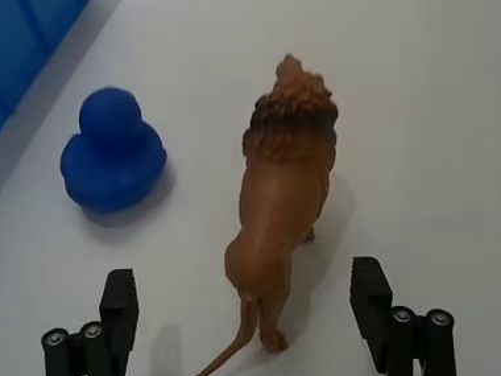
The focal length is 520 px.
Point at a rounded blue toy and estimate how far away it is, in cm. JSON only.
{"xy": [112, 164], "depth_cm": 22.0}
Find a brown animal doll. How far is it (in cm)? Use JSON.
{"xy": [290, 135], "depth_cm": 17.6}
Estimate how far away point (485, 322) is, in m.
0.195
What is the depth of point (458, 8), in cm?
30.9
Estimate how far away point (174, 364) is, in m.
0.192
